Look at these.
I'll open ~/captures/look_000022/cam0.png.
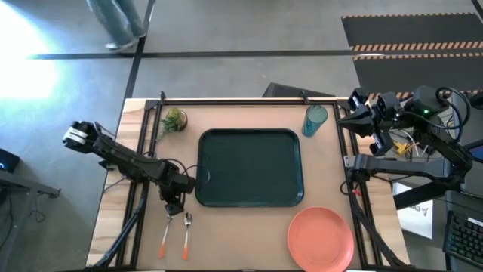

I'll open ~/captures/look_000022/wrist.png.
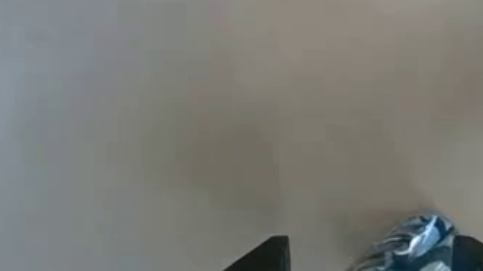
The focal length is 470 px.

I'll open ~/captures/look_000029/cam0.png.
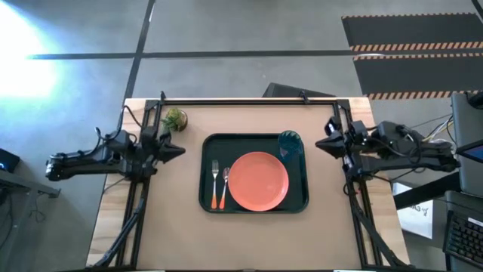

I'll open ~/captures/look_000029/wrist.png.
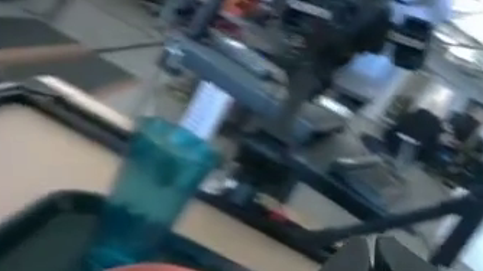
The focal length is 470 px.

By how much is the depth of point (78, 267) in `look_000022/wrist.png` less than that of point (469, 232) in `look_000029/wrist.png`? 68.8 centimetres.
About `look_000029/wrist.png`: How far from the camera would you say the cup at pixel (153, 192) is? 49.8 centimetres.
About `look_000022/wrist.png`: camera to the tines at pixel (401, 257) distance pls 14.0 centimetres.
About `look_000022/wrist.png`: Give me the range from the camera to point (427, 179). 13.4 centimetres.
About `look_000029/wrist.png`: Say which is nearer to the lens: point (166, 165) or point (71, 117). Point (166, 165).
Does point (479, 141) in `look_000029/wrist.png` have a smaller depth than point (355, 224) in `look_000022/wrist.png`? No.
